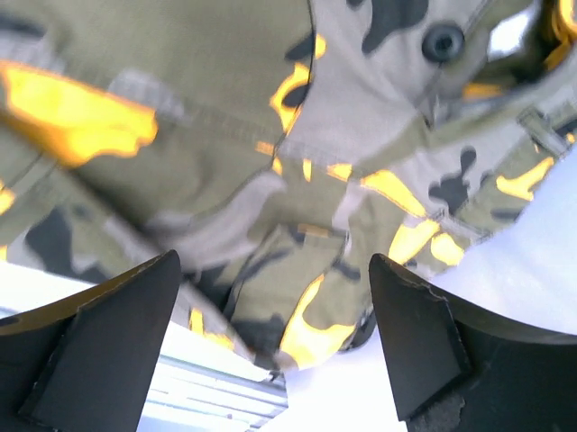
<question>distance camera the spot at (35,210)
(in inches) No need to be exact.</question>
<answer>It's about 8 inches away.</answer>
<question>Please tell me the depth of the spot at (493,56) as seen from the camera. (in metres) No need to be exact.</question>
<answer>It's about 0.20 metres away.</answer>
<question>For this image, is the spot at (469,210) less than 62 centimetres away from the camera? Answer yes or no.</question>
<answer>Yes</answer>
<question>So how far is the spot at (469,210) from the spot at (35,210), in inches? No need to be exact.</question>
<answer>12 inches or so.</answer>
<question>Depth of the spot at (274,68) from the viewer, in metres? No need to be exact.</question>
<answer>Roughly 0.19 metres.</answer>
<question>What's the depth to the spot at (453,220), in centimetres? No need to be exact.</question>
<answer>Its depth is about 27 centimetres.</answer>
